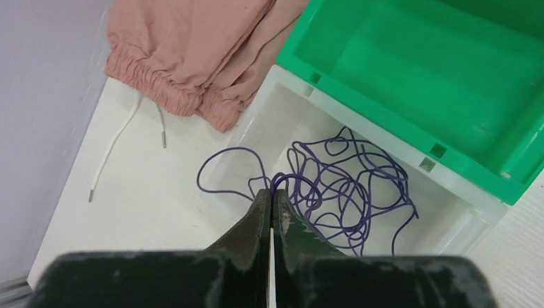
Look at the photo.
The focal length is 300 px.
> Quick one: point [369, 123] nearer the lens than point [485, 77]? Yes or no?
yes
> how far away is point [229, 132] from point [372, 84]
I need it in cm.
15.4 cm
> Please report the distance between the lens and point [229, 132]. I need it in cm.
32.9 cm
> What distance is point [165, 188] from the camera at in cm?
37.0 cm
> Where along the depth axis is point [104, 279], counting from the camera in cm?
3.2 cm
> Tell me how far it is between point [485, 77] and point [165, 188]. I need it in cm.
34.0 cm
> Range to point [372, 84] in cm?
25.9 cm
